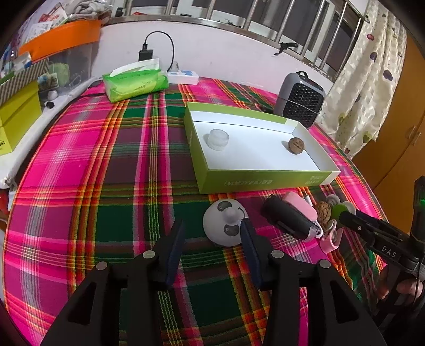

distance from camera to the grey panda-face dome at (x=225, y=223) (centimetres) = 13.2
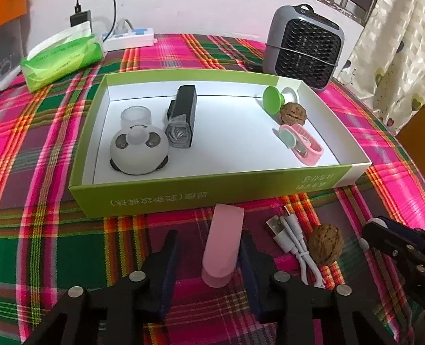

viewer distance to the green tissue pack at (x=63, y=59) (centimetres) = 22.5
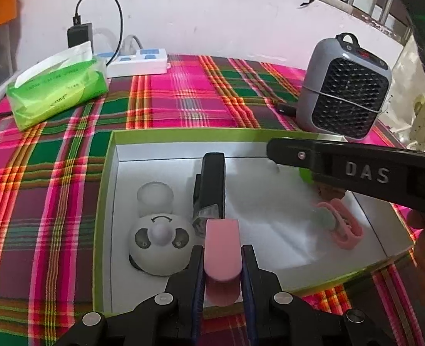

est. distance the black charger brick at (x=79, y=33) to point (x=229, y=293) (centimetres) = 40.6
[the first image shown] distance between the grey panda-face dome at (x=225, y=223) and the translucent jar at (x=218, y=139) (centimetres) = 11.5
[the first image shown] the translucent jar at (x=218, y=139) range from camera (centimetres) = 20.6
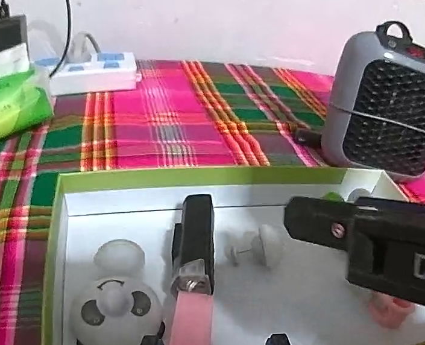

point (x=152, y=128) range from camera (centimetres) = 34.8
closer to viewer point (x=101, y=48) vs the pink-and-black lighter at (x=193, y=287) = pink-and-black lighter at (x=193, y=287)
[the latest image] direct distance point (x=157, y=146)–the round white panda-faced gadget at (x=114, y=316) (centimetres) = 18.2
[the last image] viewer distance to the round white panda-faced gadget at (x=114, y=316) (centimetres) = 15.8
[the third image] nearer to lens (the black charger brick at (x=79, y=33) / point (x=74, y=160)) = point (x=74, y=160)
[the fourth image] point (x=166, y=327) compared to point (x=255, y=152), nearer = point (x=166, y=327)
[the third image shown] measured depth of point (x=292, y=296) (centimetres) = 7.4
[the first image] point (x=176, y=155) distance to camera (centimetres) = 19.6
